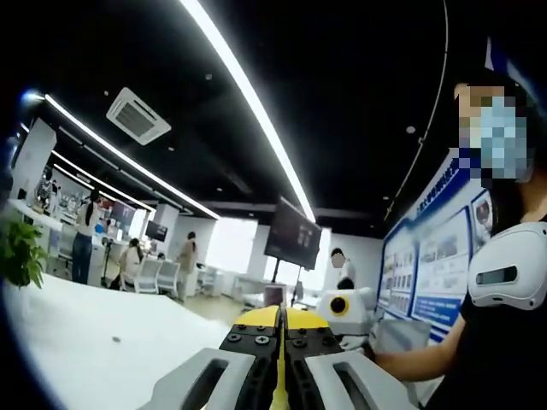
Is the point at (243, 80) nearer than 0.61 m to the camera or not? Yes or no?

No.

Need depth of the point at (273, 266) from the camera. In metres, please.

5.04 m.

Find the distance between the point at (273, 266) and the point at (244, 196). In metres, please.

2.10 m.

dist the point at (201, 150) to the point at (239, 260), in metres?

3.63 m.

